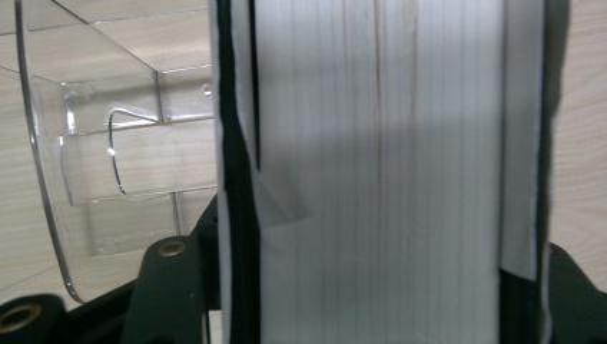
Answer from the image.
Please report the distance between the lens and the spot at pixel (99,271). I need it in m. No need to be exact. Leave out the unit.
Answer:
0.25
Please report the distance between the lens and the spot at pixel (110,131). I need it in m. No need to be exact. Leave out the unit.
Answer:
0.25
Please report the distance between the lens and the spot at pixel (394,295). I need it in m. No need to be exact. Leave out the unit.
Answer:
0.07
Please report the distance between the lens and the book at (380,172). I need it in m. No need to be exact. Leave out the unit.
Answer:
0.07
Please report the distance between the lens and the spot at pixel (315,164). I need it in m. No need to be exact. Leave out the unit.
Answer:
0.07
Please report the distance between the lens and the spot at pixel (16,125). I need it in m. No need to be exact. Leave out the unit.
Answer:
0.24
